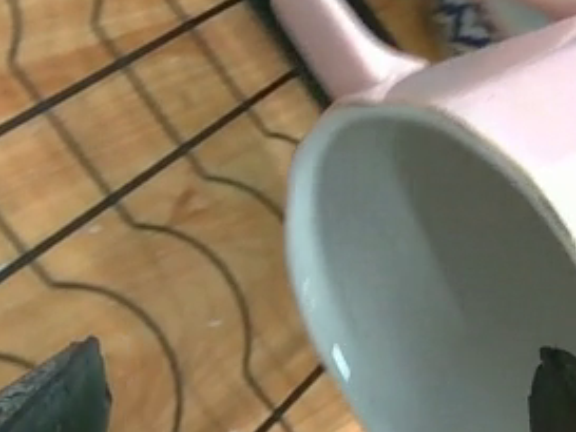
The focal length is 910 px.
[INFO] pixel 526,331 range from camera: 6.3 inches
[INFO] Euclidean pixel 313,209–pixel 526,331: 1.7 inches
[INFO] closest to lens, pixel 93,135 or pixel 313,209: pixel 313,209
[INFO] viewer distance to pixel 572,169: 4.9 inches
